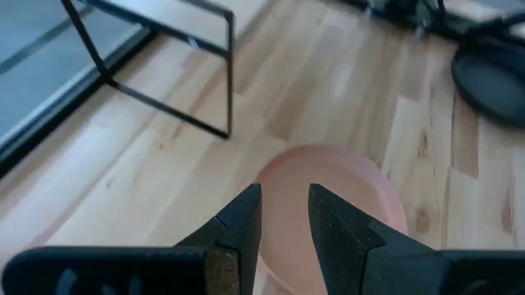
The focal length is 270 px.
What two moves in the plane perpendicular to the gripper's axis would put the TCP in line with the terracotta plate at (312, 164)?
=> right: 5.4 cm and down: 8.4 cm
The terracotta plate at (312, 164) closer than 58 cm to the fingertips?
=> yes
